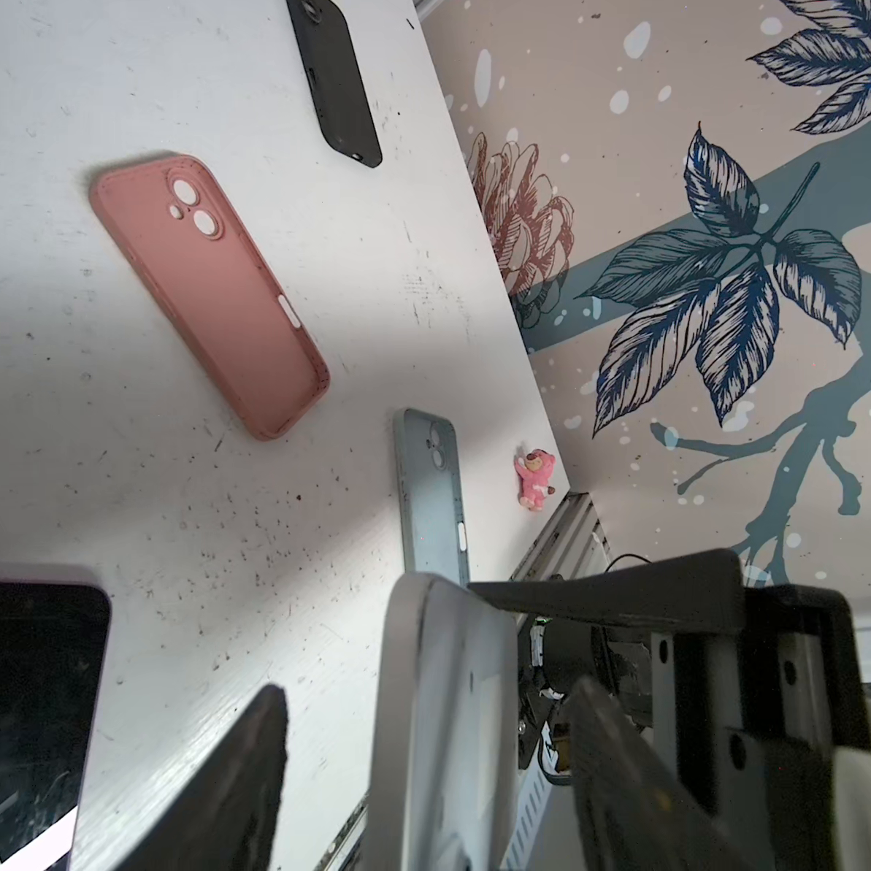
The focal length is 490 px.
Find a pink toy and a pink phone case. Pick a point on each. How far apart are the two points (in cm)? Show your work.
Pink toy: at (534, 467), depth ≈ 54.9 cm
Pink phone case: at (198, 261), depth ≈ 28.0 cm
Offset across the image ≈ 28.2 cm
Depth offset = 54.9 - 28.0 = 26.9 cm
Straight-line distance = sqrt(offset across the image^2 + depth offset^2) = sqrt(28.2^2 + 26.9^2) = 39.0 cm
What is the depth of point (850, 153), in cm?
51.0
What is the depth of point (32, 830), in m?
0.163
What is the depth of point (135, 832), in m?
0.192
